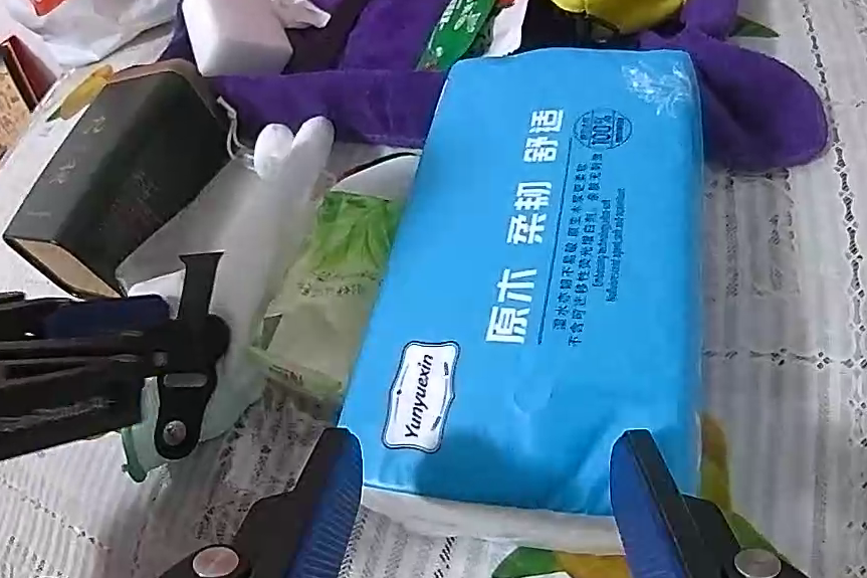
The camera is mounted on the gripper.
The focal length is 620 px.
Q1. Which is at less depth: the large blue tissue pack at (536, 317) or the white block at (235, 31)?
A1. the large blue tissue pack

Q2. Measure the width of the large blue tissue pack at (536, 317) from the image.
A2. 3.3 inches

